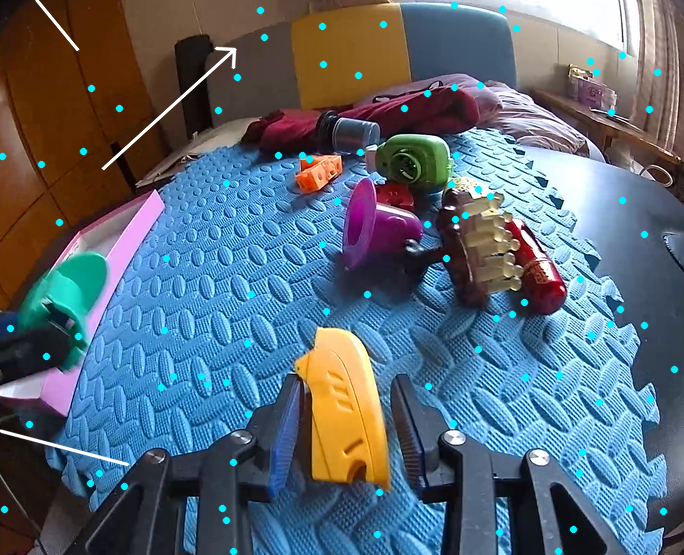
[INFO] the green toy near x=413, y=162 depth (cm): 22.1
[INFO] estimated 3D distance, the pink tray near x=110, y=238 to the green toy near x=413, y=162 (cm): 40.7
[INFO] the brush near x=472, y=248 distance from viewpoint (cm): 12.5
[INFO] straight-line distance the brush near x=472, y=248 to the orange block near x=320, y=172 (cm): 18.3
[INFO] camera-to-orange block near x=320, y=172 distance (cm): 26.5
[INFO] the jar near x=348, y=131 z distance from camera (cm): 30.6
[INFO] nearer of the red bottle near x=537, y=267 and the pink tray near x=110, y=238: red bottle
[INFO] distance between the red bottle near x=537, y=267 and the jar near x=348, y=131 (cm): 25.3
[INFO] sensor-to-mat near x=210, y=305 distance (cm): 18.9
